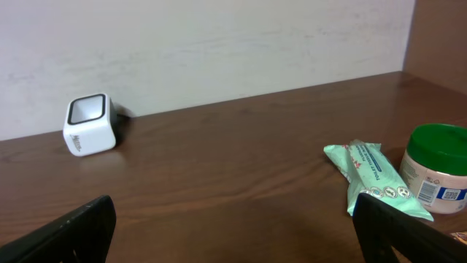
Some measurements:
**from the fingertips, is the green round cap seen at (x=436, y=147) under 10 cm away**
no

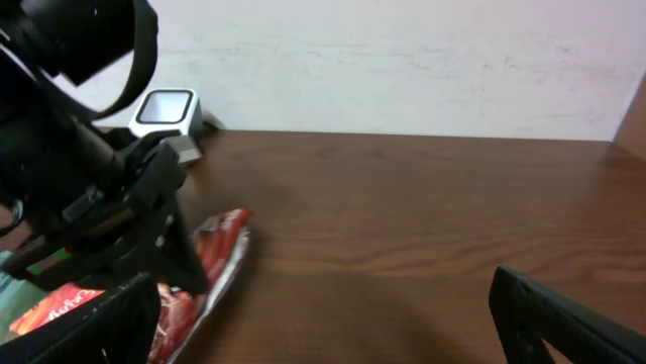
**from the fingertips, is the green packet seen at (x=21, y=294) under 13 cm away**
no

